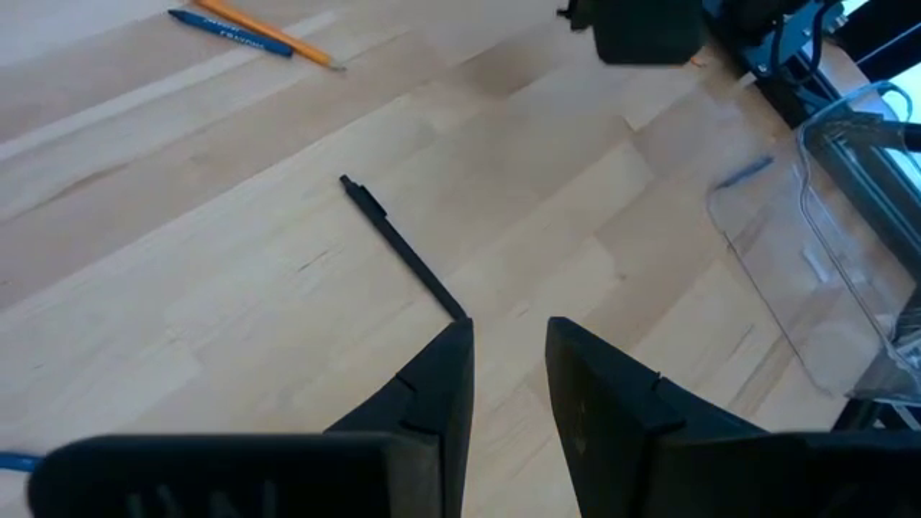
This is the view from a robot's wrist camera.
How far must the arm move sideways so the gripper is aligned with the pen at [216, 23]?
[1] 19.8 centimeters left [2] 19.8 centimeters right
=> 1
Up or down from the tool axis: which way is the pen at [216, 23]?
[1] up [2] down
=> 1
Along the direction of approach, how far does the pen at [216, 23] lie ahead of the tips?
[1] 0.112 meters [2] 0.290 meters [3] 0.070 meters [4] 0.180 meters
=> 2
